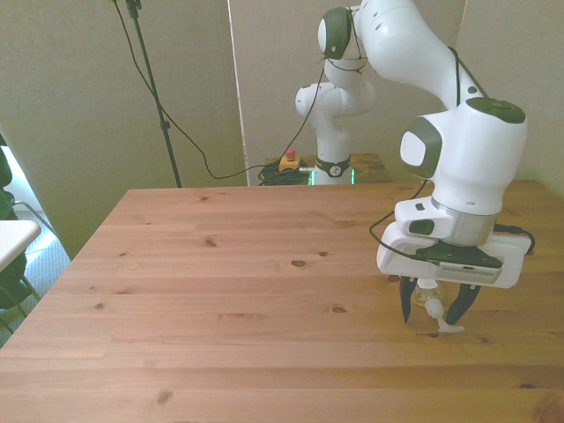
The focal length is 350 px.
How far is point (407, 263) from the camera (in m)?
0.510
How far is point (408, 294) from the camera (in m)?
0.541
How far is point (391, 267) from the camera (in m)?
0.517
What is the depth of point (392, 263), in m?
0.514
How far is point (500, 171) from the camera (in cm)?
41.0
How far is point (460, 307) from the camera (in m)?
0.536
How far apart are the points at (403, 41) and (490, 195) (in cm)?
30.9
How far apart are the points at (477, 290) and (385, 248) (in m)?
0.157
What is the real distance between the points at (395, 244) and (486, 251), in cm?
12.3
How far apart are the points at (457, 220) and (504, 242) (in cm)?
8.9
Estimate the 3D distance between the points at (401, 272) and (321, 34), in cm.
53.1
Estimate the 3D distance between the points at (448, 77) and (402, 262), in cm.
33.0
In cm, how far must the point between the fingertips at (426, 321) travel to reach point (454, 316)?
4.4
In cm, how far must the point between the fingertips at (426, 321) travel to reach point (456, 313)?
5.0
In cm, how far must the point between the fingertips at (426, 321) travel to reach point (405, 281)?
9.5
